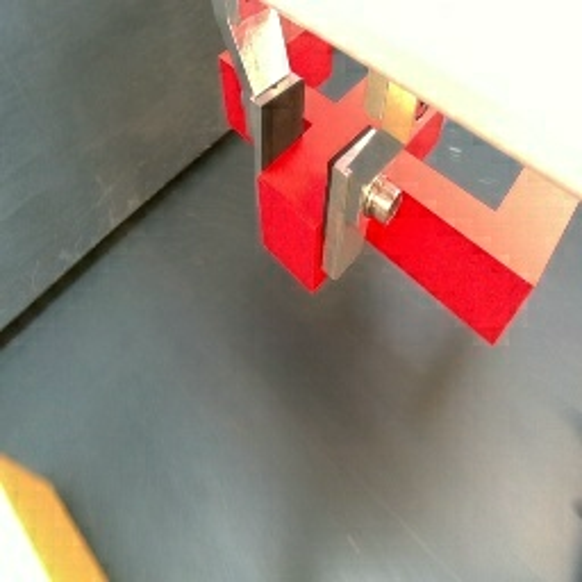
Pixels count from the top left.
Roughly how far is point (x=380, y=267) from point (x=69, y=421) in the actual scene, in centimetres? 19 cm
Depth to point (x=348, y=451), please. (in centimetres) 17 cm
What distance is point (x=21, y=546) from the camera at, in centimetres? 11 cm
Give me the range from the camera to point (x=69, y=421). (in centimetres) 18 cm
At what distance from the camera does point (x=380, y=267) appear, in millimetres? 221 mm
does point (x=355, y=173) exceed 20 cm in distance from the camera No
